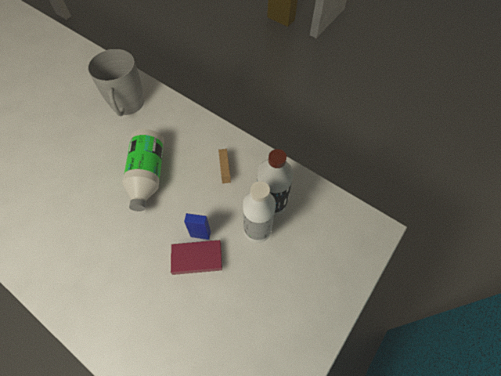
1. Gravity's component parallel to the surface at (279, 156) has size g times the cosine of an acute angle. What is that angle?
approximately 90 deg
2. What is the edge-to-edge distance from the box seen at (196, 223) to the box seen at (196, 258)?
approximately 0.8cm
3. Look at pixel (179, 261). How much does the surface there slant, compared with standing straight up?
approximately 90 deg
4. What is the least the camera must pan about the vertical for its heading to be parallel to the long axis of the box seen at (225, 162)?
approximately 8 deg
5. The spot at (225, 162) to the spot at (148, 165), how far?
approximately 15.5cm
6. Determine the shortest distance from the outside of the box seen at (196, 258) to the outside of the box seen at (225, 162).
approximately 13.2cm
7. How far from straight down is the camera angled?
approximately 29 deg
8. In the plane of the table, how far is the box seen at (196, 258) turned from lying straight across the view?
approximately 5 deg
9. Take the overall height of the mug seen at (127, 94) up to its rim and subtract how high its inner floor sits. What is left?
approximately 11.3cm
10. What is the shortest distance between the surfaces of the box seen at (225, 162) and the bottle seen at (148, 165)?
approximately 11.8cm
